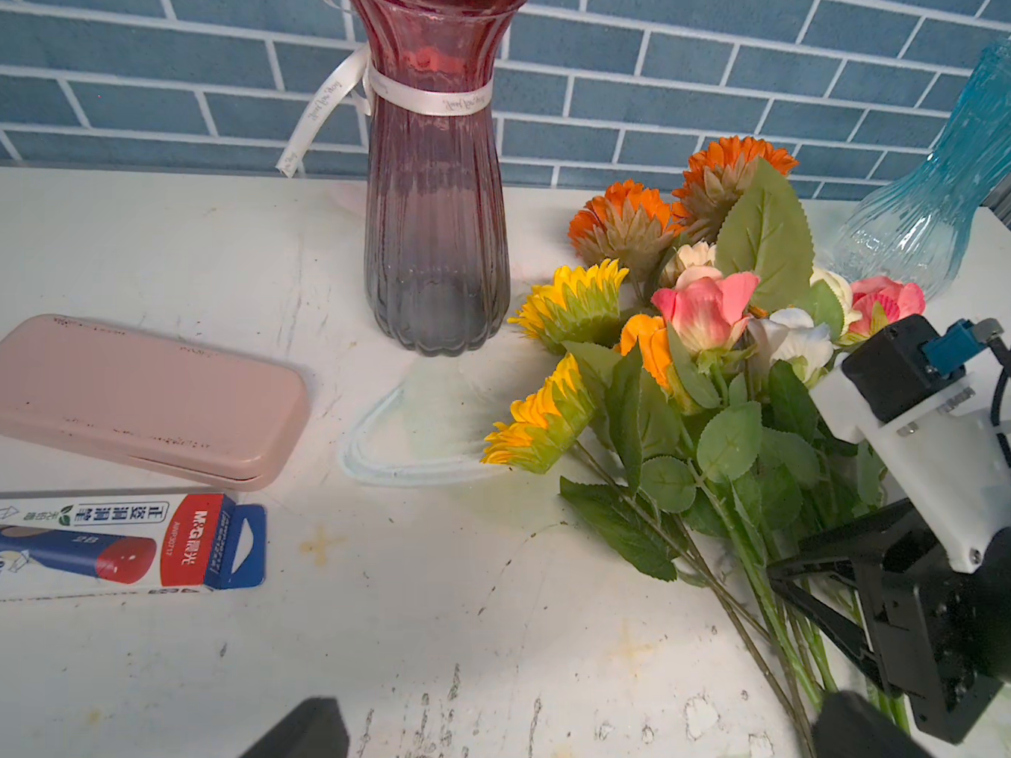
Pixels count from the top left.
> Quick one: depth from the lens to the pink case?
Approx. 27.7cm
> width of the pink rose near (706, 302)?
Approx. 6.3cm
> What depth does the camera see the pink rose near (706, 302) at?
Approx. 32.0cm
